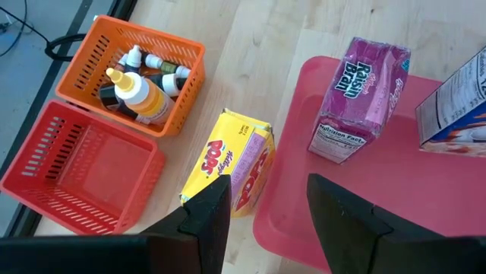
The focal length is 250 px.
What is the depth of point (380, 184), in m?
0.263
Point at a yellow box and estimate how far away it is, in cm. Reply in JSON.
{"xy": [238, 151], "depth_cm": 16.4}
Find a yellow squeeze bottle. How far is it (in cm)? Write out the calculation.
Position in the image: (144, 97)
Opposite edges: (127, 106), (149, 80)
Apparent span = sqrt((149 - 127)^2 + (106 - 80)^2) = 34 px
Real span: about 3.2 cm
Depth = focal length * real span / apparent span = 250 * 3.2 / 34 = 23.5 cm
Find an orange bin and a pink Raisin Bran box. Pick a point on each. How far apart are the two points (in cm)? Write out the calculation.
Orange bin: pixel (114, 35), depth: about 31.7 cm
Pink Raisin Bran box: pixel (365, 88), depth: about 16.8 cm
Difference across the image: about 27.2 cm
Depth difference = 31.7 - 16.8 = 14.9 cm
Straight-line distance = sqrt(difference across the image^2 + depth difference^2) = sqrt(27.2^2 + 14.9^2) = 31.0 cm
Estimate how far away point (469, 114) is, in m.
0.179
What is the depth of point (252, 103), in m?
0.305
